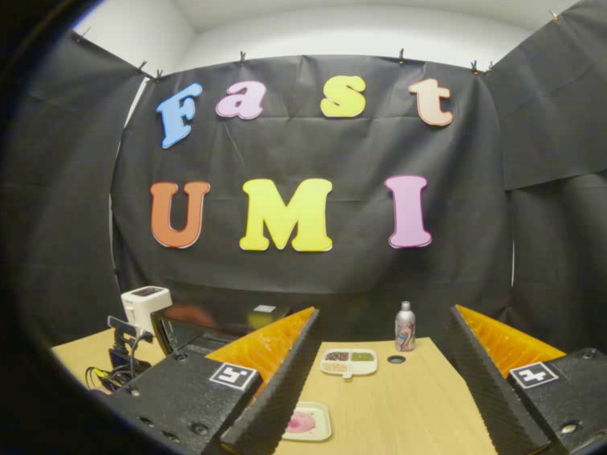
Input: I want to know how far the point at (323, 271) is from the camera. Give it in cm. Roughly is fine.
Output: 92 centimeters.
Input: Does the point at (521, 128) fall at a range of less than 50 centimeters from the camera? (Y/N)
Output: N.
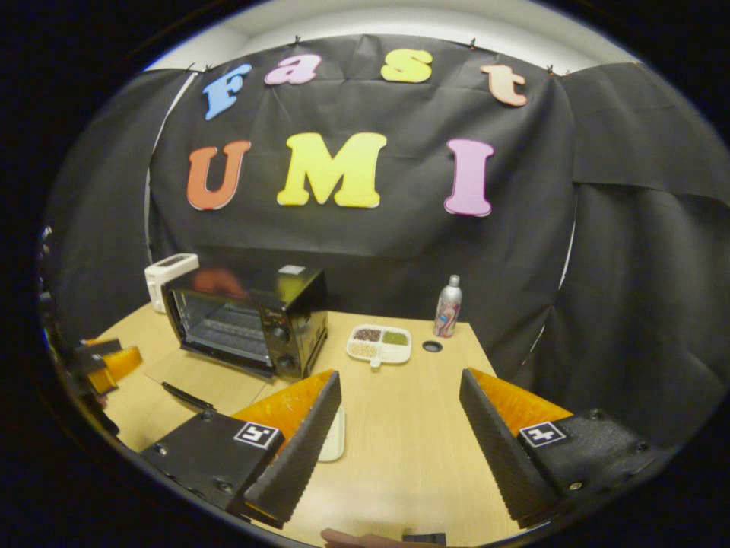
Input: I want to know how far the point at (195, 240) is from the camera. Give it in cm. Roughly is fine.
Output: 78 centimeters.
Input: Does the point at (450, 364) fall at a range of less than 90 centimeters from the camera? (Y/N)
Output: Y.
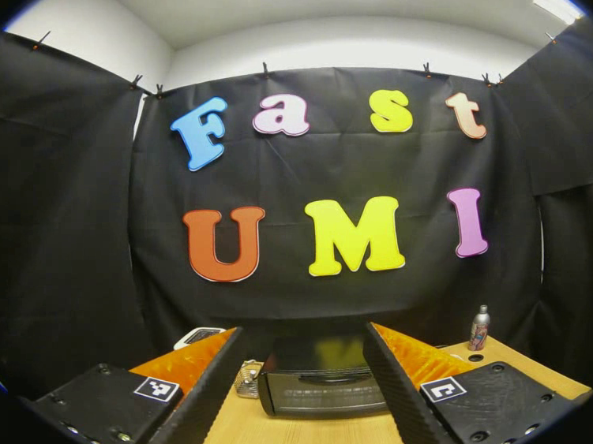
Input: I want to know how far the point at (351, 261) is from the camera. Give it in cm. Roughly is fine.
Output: 85 centimeters.
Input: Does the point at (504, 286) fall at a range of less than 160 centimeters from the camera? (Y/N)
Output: Y.
